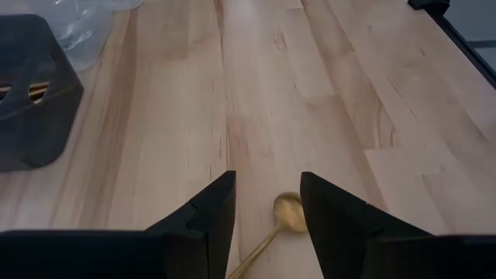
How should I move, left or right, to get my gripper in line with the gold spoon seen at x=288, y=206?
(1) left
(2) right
2
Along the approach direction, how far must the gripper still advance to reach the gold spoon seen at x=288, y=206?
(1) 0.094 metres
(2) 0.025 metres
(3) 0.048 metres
1
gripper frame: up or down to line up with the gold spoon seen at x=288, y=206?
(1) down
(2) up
1
